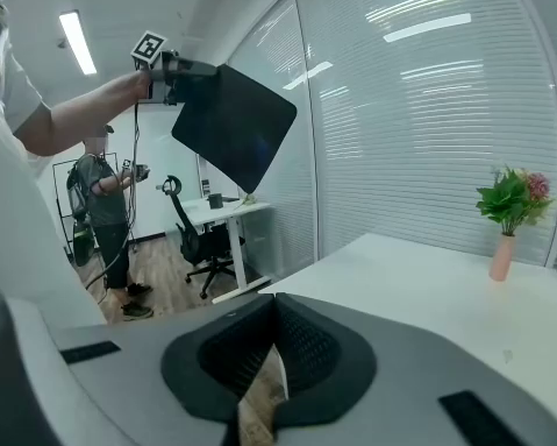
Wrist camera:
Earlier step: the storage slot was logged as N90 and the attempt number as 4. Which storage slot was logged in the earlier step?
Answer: The storage slot was logged as N90.
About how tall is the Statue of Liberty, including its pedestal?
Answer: About 93 metres
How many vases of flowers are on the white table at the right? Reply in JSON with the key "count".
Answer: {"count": 1}
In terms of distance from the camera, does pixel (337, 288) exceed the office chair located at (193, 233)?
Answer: No.
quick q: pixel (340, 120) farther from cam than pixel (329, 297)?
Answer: Yes.
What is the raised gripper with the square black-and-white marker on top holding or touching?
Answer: It appears to be holding a flat black panel.
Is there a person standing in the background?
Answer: Yes, a person is standing in the background on the left.
